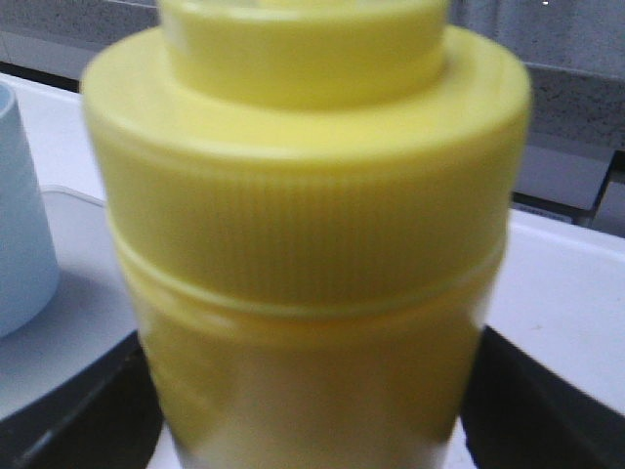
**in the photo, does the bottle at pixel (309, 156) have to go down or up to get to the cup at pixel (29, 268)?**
down

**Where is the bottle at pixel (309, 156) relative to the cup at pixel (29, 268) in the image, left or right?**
right

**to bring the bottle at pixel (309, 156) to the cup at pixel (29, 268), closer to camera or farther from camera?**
farther

